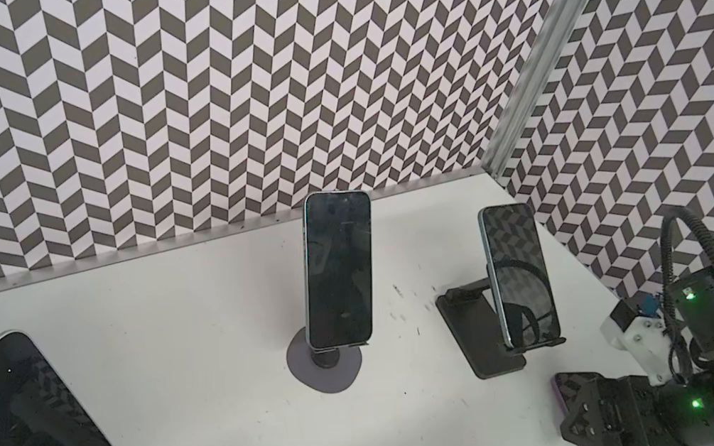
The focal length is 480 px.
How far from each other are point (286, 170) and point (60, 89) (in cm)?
30.3

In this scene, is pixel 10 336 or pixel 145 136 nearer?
pixel 10 336

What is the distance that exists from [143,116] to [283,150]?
0.19 meters

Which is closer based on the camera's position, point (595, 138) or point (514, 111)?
point (595, 138)

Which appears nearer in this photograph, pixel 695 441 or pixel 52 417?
pixel 52 417

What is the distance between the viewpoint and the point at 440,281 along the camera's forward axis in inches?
26.07

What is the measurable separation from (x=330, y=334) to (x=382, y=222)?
0.28m

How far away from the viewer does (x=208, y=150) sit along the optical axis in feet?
1.93

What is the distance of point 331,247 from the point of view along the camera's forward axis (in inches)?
18.34

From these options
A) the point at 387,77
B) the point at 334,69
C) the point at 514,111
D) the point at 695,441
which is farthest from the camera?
the point at 514,111

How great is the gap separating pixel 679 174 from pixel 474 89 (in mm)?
299

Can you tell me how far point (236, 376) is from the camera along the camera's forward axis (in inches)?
19.29

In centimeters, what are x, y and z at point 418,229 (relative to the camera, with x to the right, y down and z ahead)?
(9.2, 1.1, 73.2)

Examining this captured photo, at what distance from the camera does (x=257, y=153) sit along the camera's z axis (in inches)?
24.83

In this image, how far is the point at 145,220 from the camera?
59.5 centimetres

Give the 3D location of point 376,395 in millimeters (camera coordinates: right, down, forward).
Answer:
(20, 176, 514)

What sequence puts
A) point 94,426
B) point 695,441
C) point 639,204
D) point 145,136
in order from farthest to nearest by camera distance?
1. point 639,204
2. point 145,136
3. point 695,441
4. point 94,426

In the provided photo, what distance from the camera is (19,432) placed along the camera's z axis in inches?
11.40

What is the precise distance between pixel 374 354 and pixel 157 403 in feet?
0.79

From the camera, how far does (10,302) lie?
0.49 meters

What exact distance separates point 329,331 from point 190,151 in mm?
271

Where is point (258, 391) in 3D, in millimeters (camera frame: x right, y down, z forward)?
(-102, 167, 484)

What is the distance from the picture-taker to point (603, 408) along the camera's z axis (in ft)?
1.55
